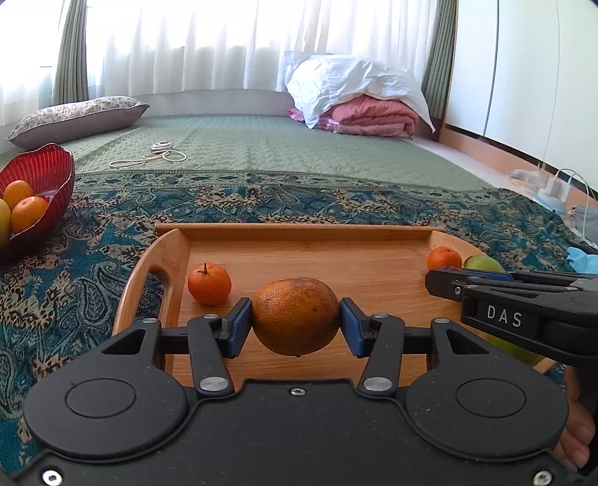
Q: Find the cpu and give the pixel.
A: No cpu in this image.
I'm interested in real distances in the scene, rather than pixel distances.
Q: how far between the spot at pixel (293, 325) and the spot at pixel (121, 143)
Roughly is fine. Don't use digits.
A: Eight hundred eighty millimetres.
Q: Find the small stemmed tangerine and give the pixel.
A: (209, 283)
